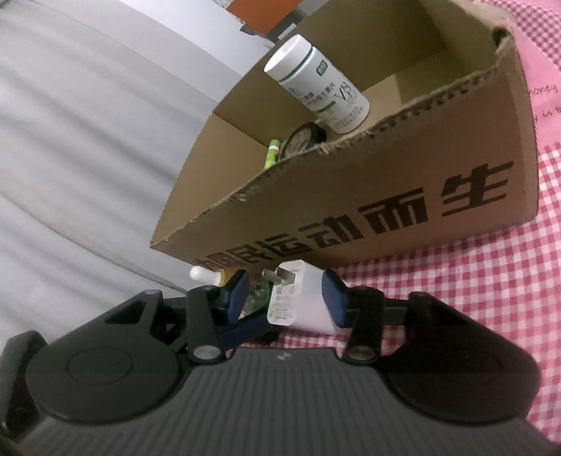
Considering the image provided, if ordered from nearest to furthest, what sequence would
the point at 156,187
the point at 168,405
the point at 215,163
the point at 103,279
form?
the point at 168,405 → the point at 215,163 → the point at 103,279 → the point at 156,187

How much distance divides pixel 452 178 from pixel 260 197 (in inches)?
3.39

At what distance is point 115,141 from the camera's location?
103.5 centimetres

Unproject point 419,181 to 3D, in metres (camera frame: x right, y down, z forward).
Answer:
(0.054, -0.014, 0.094)

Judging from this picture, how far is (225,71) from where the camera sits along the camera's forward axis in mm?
1269

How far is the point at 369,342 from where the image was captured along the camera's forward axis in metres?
0.060

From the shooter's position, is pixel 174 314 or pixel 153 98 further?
pixel 153 98

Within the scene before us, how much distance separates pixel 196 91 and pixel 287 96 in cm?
130.4

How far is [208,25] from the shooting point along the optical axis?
48.42 inches

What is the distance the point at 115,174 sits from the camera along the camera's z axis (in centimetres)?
102.7

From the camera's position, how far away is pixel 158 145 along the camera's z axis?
1.181 m

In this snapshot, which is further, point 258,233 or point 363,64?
point 363,64

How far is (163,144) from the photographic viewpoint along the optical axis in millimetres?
1201

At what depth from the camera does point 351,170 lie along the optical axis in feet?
0.312

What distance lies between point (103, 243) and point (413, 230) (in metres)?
1.211

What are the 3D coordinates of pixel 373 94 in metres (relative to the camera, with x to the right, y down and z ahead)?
(0.102, -0.143, 0.266)

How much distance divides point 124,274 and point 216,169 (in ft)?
3.146

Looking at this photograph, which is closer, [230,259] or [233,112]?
[230,259]

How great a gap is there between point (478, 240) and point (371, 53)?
0.747ft

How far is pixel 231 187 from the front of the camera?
349 millimetres

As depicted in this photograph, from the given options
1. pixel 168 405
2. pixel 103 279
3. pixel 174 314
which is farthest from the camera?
pixel 103 279

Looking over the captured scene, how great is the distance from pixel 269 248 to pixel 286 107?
0.227 meters

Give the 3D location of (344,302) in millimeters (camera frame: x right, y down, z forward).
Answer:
(22, 33, 91)
